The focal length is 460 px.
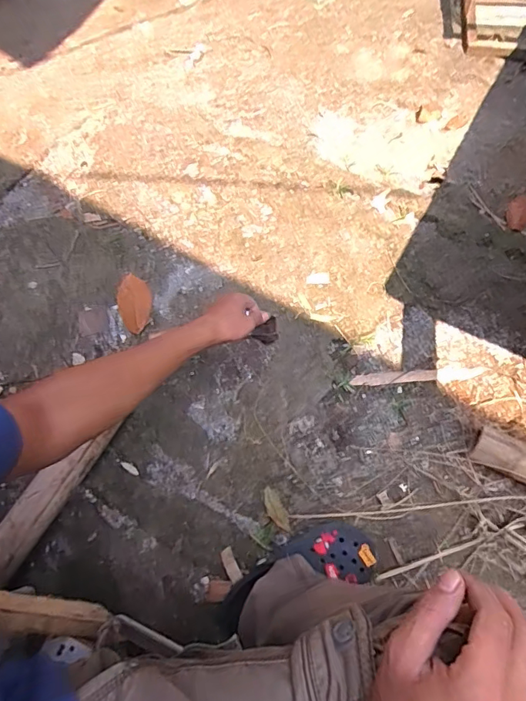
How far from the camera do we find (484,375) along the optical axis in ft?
2.878

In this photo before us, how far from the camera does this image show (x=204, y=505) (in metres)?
0.793

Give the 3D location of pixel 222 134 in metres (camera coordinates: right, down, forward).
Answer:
(-0.103, -0.550, 1.166)

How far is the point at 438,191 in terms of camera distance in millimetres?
1048

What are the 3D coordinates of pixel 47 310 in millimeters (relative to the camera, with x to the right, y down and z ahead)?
(-457, -85, 988)

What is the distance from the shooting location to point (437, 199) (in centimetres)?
103.3

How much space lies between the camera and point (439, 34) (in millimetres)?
1298

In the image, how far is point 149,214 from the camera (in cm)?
107.8

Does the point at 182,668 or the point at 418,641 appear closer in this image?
the point at 418,641

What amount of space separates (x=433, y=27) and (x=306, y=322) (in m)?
1.036

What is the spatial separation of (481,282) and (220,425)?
608 mm

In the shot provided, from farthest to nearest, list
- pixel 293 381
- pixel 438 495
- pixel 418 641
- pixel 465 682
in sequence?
pixel 293 381
pixel 438 495
pixel 418 641
pixel 465 682

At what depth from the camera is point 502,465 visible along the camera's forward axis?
75.4 cm

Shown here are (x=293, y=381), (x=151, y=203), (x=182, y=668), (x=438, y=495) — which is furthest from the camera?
(x=151, y=203)

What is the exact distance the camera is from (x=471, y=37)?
4.147 ft

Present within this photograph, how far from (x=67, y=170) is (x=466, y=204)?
977 millimetres

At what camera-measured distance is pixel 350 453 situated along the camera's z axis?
82.5 centimetres

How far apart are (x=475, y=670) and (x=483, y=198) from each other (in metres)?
1.020

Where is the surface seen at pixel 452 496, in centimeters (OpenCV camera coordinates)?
(31.9, 24.5, 77.6)

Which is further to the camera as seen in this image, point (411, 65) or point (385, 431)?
point (411, 65)

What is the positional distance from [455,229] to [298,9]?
2.993 feet

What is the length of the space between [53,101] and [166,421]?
992 mm
